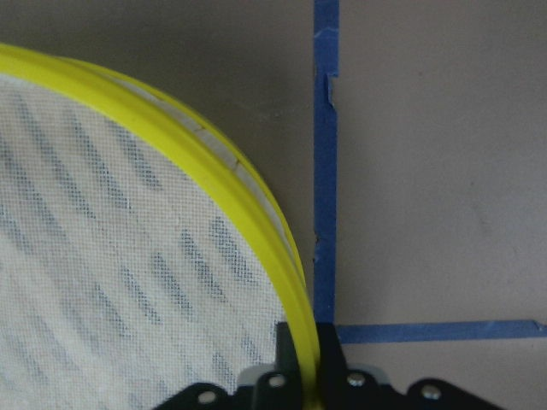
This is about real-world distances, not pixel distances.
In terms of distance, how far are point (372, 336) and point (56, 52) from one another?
0.186m

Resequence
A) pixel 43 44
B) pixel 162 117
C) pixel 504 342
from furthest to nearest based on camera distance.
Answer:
pixel 504 342, pixel 43 44, pixel 162 117

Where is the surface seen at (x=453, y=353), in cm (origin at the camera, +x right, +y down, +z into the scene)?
(8.8, 7.2, 19.5)

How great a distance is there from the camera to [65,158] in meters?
0.141

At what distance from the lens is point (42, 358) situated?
16.7 cm

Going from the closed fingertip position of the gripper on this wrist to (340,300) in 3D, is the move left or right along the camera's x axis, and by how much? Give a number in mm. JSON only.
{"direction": "right", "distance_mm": 19}

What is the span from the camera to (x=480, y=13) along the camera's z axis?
0.157 meters

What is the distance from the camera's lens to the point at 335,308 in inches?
7.38

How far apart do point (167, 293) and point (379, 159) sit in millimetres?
104

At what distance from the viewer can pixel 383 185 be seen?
0.174 m

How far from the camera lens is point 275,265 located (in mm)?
120

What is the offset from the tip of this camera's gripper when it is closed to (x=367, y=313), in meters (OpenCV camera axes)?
(0.032, -0.007, 0.028)

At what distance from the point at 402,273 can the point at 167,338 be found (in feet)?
0.353

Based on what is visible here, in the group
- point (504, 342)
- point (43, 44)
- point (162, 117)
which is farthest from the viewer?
point (504, 342)

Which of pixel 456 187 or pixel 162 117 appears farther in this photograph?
pixel 456 187

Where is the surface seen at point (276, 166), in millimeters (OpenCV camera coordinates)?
(1, -17, 171)

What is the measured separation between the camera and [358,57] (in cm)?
16.1

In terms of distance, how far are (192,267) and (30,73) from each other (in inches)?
3.21

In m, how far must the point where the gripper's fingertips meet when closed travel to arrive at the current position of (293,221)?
0.054

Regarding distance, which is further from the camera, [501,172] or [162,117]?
[501,172]

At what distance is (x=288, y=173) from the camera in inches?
6.75

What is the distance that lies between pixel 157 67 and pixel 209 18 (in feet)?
0.094

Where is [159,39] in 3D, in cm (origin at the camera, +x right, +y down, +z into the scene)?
(-4.6, -6.6, 15.8)

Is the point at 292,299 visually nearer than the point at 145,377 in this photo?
Yes

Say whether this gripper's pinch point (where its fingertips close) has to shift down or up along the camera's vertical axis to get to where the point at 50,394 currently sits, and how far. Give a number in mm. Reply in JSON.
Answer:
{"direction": "down", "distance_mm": 23}

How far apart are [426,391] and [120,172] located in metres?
0.118

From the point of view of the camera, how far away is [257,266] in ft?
0.474
